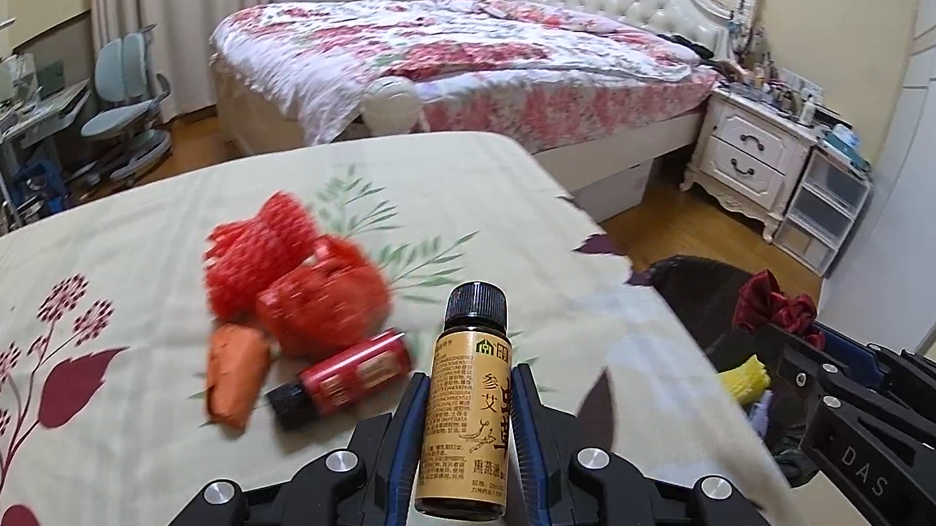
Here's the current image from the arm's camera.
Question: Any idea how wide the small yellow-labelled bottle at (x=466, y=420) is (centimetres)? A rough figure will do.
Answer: approximately 2 cm

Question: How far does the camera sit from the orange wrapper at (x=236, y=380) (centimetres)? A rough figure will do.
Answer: approximately 17 cm

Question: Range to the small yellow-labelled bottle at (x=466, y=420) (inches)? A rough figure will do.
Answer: approximately 4 in

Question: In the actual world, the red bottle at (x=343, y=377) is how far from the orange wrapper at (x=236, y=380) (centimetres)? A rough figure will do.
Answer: approximately 6 cm

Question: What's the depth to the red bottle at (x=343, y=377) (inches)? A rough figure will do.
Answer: approximately 7 in

